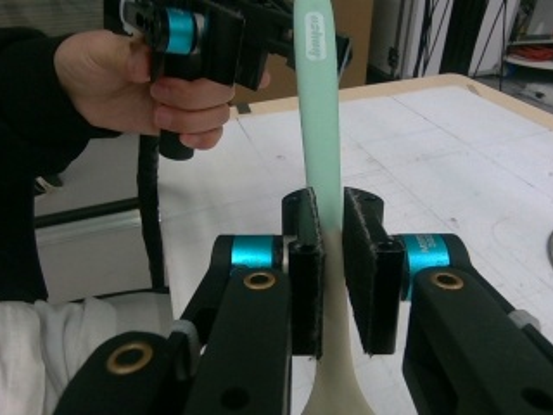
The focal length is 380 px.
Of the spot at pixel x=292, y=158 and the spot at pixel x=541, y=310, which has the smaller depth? The spot at pixel x=541, y=310 is nearer.
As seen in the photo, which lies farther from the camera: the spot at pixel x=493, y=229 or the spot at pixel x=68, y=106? the spot at pixel x=493, y=229
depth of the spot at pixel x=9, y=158 That's 31.4 cm.
